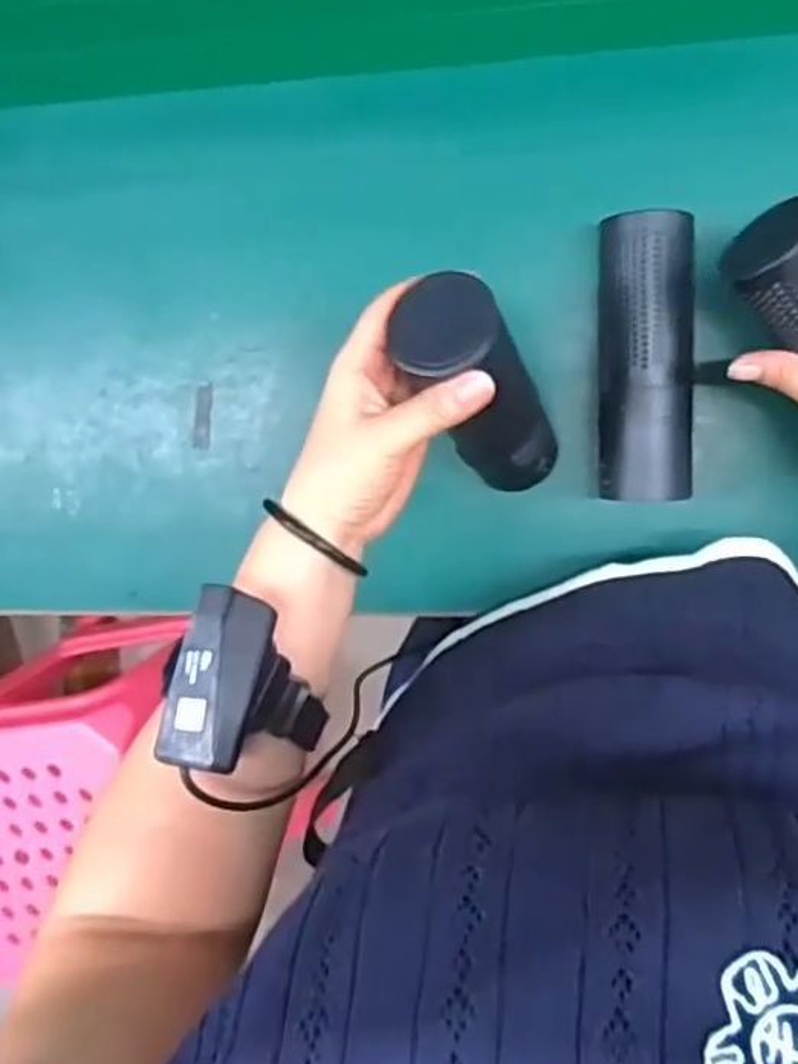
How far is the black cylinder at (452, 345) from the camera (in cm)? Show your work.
Edges: (421, 277), (520, 492)
Physical span ~ 12.6 cm
Apparent span = sqrt((520 - 421)**2 + (492 - 277)**2) = 237 px
Focal length ~ 860 px
Depth = focal length * physical span / apparent span = 860 * 12.6 / 237 = 45.7 cm
